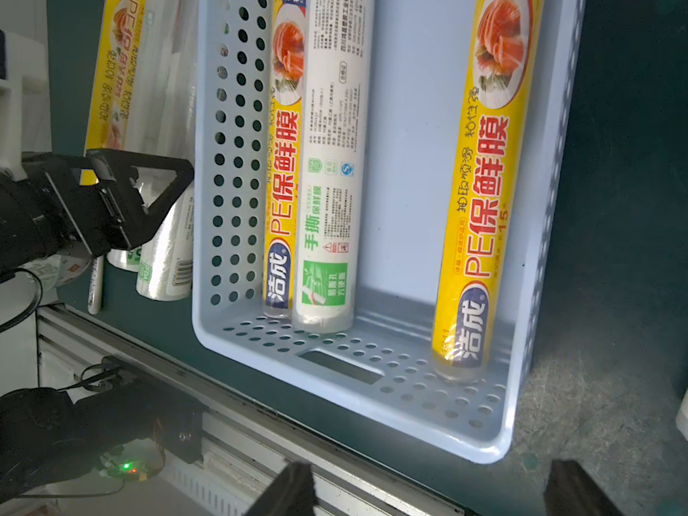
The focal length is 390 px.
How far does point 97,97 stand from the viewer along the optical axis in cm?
48.7

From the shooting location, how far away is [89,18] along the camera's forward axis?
56.2 centimetres

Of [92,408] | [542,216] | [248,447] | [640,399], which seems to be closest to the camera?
[542,216]

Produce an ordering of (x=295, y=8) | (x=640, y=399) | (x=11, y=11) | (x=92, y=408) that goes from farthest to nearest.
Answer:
(x=11, y=11) → (x=92, y=408) → (x=295, y=8) → (x=640, y=399)

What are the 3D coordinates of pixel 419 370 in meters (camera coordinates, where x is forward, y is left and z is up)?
(0.259, -0.054, -0.072)

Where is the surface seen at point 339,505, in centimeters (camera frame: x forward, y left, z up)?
(35.5, 0.2, -21.2)

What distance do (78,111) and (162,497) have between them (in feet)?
1.58

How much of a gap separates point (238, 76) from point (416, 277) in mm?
199

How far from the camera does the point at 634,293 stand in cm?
20.7

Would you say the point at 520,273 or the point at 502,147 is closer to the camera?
the point at 502,147

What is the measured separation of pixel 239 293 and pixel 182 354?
19.2 centimetres

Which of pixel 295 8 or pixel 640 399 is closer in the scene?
pixel 640 399

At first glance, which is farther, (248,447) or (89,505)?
(89,505)

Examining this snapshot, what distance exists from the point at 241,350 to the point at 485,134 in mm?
216

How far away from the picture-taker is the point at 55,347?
2.238 feet

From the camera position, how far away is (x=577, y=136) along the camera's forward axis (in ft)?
0.73

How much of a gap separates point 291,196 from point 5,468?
0.33m

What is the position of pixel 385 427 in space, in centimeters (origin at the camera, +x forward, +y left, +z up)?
(32.4, -3.7, -13.4)

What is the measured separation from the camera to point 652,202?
19.9 cm

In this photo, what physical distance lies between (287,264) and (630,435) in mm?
269

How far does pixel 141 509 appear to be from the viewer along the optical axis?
0.57 meters

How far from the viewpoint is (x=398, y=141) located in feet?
0.98

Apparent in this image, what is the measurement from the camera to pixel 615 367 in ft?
0.70
